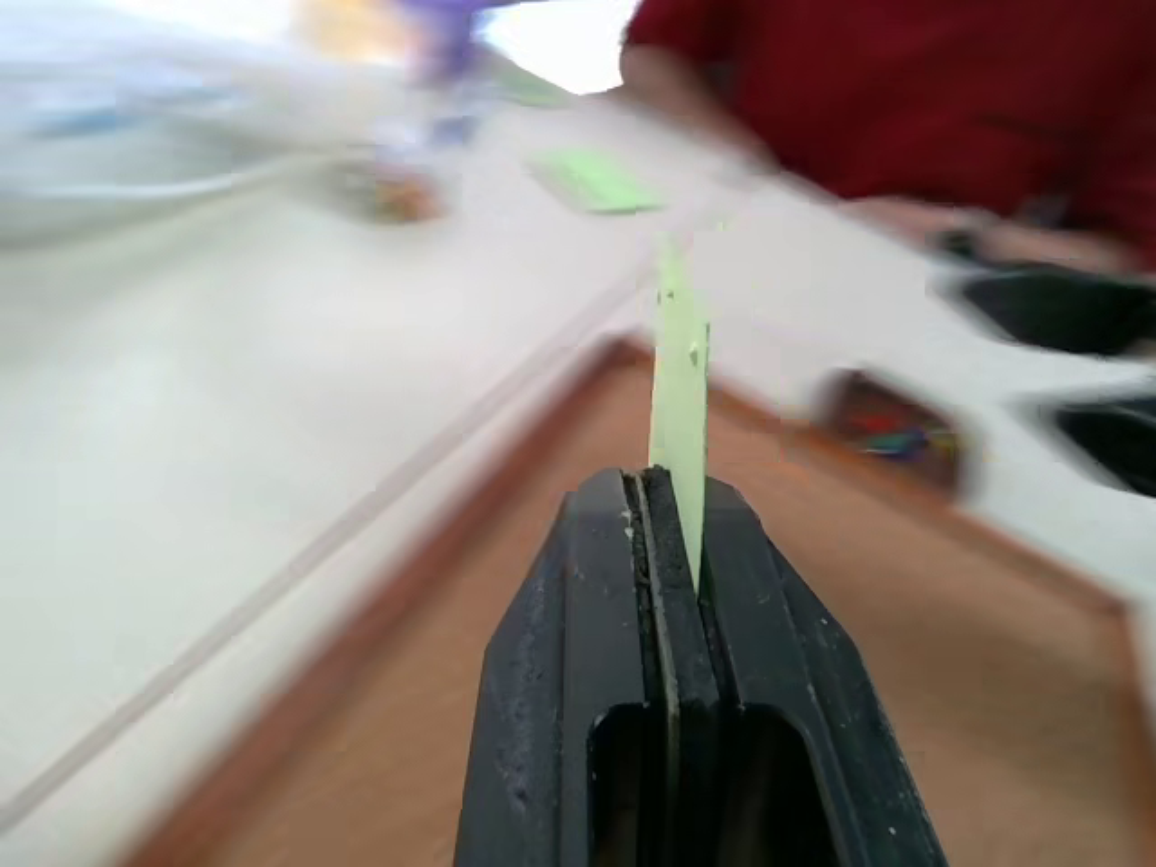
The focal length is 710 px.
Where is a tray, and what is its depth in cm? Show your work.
Pixel: (885, 416)
Edges: (830, 397), (962, 467)
Size in the image = √((962 - 830)² + (467 - 397)²) = 149 px
Physical size ≈ 8.0 cm
Distance = focal length × physical size / size in the image = 710 × 8.0 / 149 = 38.1 cm
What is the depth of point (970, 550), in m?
0.34
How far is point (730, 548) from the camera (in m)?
0.07
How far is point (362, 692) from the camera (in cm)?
21.6
